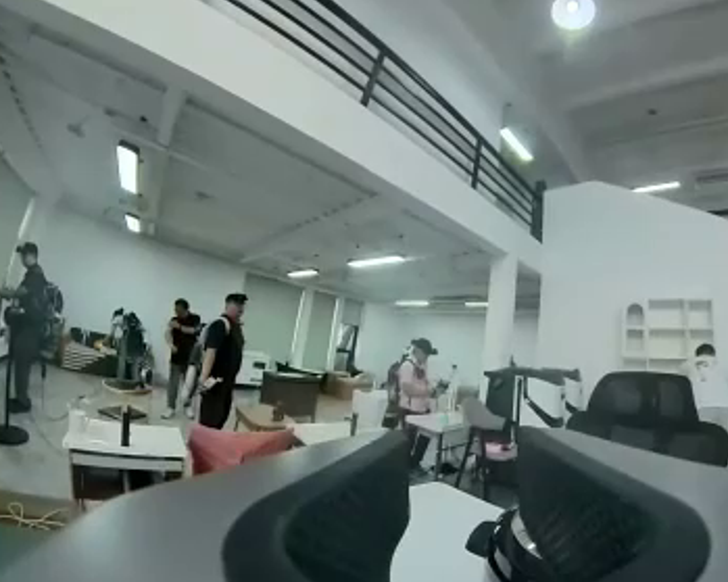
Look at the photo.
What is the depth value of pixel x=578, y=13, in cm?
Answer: 267.5
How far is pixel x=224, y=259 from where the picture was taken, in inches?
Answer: 267.1
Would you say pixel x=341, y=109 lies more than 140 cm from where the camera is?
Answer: Yes.
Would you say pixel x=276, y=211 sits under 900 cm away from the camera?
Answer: Yes.
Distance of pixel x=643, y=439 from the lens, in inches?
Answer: 28.0
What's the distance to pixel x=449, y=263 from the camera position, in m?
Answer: 5.360
